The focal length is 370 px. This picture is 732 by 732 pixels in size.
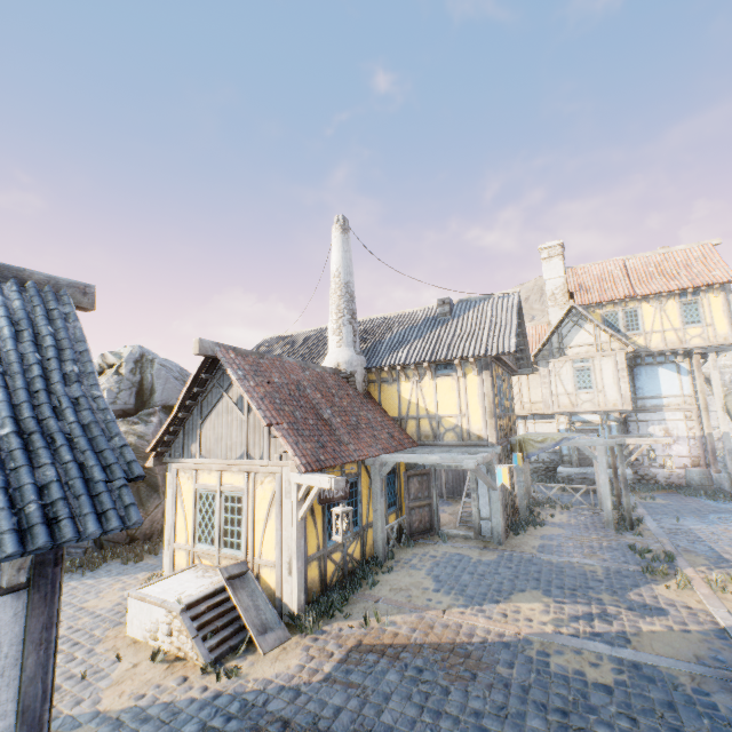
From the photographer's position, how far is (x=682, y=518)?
43.6ft

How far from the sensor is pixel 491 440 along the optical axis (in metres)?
11.9

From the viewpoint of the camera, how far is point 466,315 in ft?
47.9

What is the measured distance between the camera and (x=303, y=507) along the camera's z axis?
7309mm

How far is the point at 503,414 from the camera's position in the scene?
13.8 meters

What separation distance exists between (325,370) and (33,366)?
8.80 meters

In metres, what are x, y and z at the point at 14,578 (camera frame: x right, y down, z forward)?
(-3.29, 1.98, 3.42)

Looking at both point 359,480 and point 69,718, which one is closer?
point 69,718

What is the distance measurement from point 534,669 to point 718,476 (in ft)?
61.0

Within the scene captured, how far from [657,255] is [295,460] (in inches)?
946

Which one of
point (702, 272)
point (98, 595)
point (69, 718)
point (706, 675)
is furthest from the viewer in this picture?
point (702, 272)

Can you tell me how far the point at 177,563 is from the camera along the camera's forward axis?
8.95 m

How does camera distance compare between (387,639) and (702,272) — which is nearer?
(387,639)

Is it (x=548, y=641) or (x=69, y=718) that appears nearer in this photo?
(x=69, y=718)

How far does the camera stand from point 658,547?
10578mm

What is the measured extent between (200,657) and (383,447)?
6.29 metres

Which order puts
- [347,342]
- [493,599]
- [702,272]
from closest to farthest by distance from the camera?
[493,599]
[347,342]
[702,272]

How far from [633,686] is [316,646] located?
16.0 feet

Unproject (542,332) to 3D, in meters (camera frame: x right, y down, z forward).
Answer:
(11.47, -2.19, 23.75)

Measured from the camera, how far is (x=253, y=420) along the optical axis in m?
8.35

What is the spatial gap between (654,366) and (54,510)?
24.2 metres

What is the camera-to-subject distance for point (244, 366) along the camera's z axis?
8.88 metres

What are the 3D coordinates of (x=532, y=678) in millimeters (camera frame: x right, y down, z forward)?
(2492, 4684, 5480)
